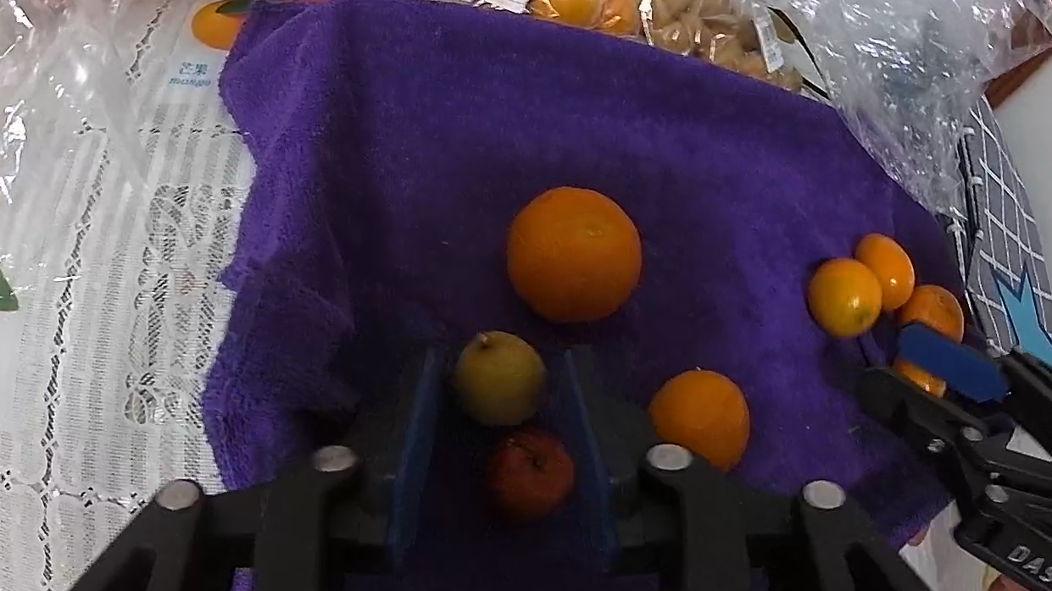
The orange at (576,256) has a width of 39 mm.
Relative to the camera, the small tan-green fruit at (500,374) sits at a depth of 114 mm.
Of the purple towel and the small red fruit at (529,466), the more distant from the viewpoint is the purple towel.
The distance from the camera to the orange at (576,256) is 139 mm.
